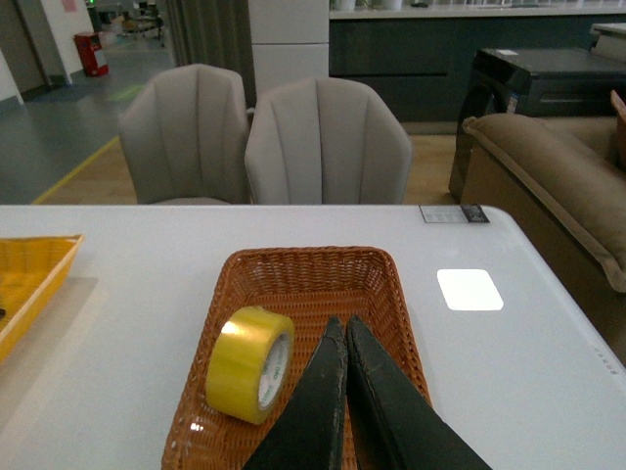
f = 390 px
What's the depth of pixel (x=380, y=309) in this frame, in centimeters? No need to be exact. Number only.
52
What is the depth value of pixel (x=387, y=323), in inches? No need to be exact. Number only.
19
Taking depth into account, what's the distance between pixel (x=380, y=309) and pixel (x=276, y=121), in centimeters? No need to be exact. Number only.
71
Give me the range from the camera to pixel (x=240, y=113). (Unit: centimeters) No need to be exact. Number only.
122
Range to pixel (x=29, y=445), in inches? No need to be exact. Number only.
17
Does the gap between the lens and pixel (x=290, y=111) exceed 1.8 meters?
No
